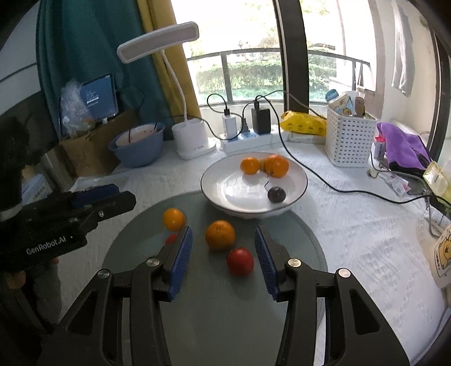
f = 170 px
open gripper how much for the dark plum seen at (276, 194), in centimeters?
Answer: about 2.6 centimeters
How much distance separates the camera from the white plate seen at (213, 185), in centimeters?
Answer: about 30.3 centimeters
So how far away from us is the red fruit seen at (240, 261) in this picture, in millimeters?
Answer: about 174 millimeters
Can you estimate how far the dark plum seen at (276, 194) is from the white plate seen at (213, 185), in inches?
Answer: about 4.4 inches
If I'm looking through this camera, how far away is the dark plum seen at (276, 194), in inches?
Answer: about 9.5 inches
